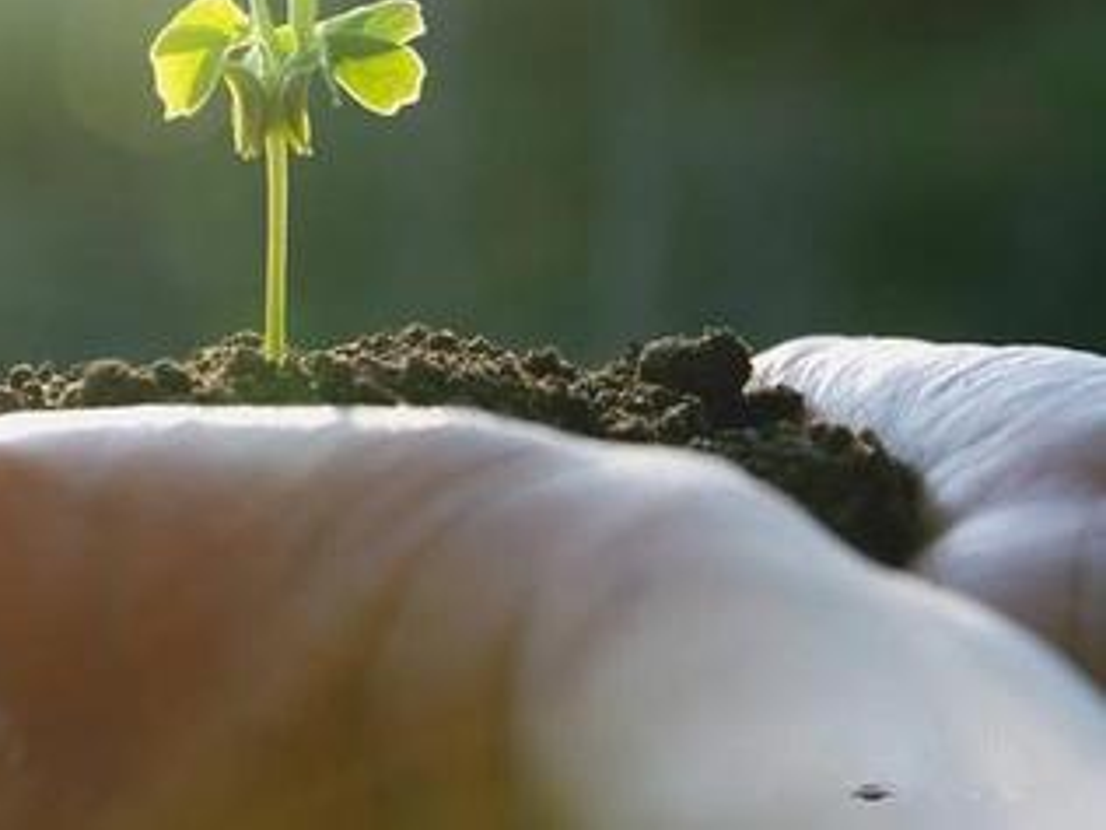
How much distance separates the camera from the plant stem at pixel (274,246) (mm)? 305 mm.
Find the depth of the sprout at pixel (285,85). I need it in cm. 29.2 cm.
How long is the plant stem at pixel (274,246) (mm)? 20 mm.
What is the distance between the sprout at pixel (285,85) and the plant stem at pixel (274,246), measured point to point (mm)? 19 mm.
